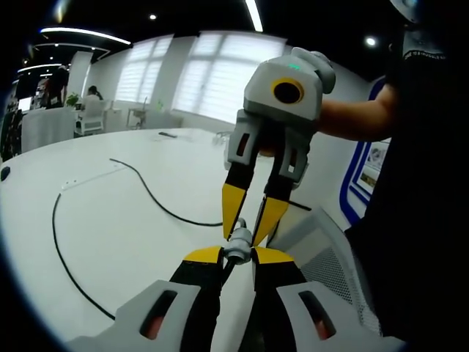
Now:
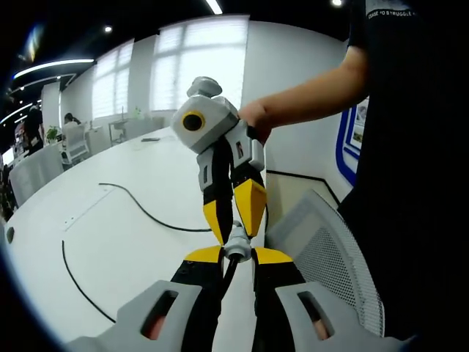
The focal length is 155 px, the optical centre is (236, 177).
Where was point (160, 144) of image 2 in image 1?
[178, 141]
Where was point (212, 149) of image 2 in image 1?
moved
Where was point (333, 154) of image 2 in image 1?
[338, 190]
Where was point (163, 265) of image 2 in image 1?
[161, 251]
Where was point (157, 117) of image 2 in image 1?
[176, 116]
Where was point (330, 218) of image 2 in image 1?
[337, 238]
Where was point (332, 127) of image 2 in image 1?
[343, 163]
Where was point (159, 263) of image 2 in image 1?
[157, 248]
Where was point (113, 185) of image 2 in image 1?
[124, 164]
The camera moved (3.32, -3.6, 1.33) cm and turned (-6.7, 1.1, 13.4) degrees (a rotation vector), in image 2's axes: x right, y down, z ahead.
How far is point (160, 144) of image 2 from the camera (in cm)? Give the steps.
In image 1: (178, 141)
Lens distortion: too large to triangulate
Estimated depth ≈ 105.4 cm
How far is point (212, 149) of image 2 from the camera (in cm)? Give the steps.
In image 1: it moved, so can't triangulate
Estimated depth ≈ 20.5 cm
